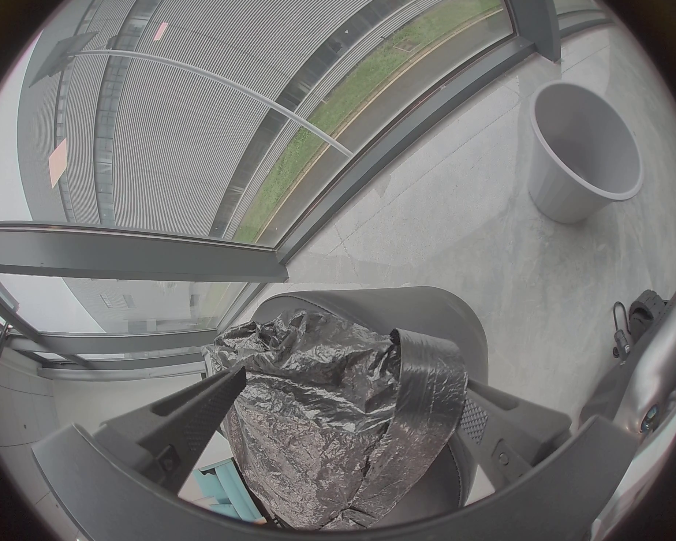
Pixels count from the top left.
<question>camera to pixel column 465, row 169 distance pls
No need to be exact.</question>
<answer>About 0.42 meters from the camera.</answer>
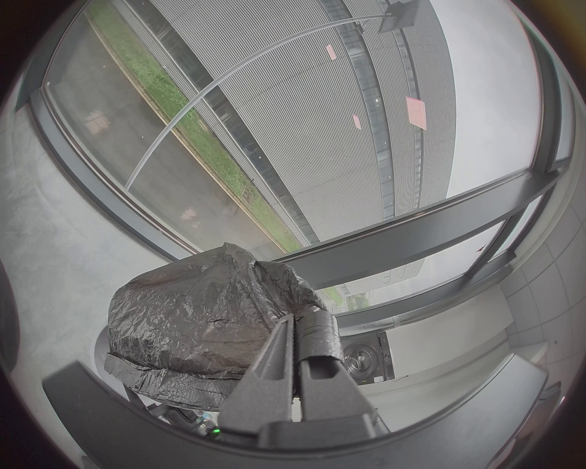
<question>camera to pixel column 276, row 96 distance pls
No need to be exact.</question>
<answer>About 0.26 meters from the camera.</answer>
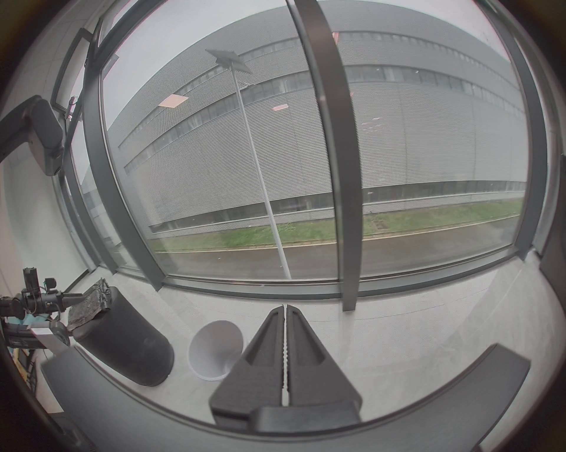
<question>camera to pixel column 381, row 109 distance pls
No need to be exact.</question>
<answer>About 0.40 meters from the camera.</answer>
